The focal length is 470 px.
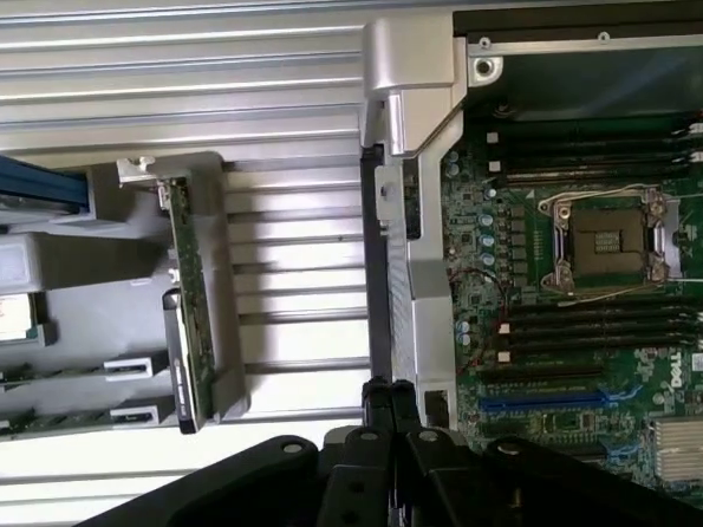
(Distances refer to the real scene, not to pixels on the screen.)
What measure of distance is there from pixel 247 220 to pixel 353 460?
29.0 cm

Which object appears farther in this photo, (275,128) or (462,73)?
(275,128)

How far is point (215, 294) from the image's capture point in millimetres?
357

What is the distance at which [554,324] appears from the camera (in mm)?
343

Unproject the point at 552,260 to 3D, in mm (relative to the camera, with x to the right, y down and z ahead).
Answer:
(150, -2, 345)

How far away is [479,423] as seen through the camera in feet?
1.14

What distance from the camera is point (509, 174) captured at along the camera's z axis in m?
0.34

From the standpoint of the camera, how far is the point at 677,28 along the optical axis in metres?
0.19

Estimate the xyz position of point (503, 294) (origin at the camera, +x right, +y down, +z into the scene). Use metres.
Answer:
(0.114, 0.023, 0.346)

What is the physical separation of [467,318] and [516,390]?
66mm

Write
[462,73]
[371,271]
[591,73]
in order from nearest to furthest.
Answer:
1. [462,73]
2. [591,73]
3. [371,271]

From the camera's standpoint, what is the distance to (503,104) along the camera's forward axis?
1.012 ft

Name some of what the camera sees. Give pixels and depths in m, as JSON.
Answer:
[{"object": "ram", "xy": [67, 375], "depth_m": 0.345}]

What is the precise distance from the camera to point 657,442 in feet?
1.13

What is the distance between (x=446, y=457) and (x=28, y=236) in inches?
8.50

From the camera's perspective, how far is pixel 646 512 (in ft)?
0.25

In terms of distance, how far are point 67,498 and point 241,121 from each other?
1.080 feet

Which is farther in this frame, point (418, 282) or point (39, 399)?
point (39, 399)
